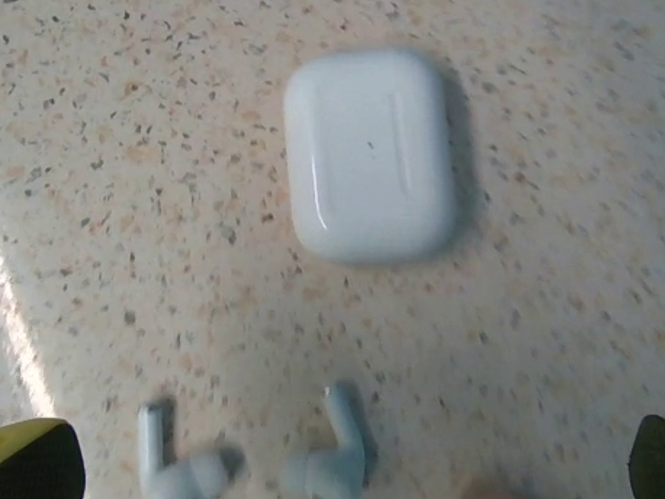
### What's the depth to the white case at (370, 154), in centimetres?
14.7 centimetres

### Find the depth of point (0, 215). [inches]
6.5 inches

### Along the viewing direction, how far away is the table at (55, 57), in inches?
6.7 inches

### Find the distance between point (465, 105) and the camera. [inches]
6.7 inches

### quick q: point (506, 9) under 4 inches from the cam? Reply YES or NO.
NO

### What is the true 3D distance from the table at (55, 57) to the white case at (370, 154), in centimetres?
10.2 centimetres

